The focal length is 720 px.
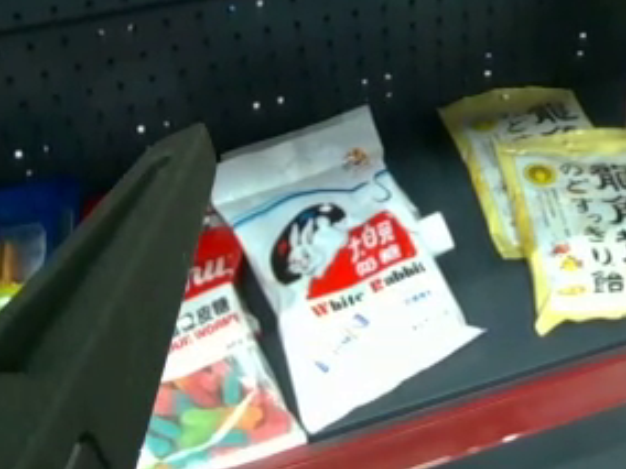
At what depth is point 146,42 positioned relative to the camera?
1.935 feet

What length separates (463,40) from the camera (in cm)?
63.6

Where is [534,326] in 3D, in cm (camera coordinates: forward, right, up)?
(52.6, 16.4, -6.9)

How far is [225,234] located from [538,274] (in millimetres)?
237

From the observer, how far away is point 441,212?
0.606 m

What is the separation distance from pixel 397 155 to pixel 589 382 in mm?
261

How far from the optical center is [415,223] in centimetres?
55.7

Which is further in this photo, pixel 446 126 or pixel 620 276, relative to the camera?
pixel 446 126

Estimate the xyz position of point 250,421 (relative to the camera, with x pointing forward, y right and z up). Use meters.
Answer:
(0.503, -0.038, -0.123)

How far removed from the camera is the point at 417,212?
569 millimetres

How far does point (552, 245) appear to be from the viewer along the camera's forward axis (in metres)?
0.539

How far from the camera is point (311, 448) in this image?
50.2cm

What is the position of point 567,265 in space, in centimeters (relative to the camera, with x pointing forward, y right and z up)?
(52.7, 19.1, -2.4)

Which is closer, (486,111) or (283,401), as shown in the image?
(283,401)

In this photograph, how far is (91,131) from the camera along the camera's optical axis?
0.637 metres

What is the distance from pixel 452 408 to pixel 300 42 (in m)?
0.319

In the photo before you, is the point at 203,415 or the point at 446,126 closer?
the point at 203,415

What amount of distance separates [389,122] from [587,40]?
0.208 m

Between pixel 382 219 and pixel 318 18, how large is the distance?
0.589ft

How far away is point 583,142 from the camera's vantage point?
0.608 metres

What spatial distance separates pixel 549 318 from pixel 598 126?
9.01 inches
